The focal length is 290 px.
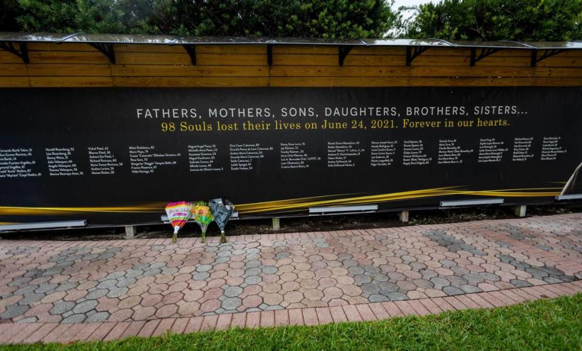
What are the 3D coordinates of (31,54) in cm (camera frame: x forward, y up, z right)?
(490, 203, -432)

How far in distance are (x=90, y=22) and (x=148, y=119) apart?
363cm

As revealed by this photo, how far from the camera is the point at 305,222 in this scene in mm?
6211

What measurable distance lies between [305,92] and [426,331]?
420 cm

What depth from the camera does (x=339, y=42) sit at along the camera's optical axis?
4.88m

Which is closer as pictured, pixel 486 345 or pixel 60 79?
pixel 486 345

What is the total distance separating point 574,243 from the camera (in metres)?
4.86

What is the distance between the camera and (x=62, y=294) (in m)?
3.61

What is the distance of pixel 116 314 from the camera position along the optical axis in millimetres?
3207

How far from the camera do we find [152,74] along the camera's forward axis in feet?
17.0

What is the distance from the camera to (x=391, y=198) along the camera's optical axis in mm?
5988

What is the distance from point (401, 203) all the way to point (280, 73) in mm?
3539

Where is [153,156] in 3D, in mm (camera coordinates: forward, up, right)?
(5355, 343, -2511)

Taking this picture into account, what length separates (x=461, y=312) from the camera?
10.2ft

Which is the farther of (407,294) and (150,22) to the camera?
(150,22)

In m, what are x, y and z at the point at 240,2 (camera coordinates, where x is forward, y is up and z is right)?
(7.55, 4.44, -1.31)

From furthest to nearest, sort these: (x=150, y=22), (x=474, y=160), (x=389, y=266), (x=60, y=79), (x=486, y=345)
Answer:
(x=150, y=22), (x=474, y=160), (x=60, y=79), (x=389, y=266), (x=486, y=345)

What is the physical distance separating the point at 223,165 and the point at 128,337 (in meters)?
3.23

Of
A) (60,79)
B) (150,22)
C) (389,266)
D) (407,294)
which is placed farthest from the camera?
(150,22)

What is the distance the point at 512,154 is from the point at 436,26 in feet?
12.8

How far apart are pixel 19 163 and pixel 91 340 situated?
4.06 m

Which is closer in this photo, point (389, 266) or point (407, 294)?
point (407, 294)

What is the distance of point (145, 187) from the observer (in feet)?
17.8
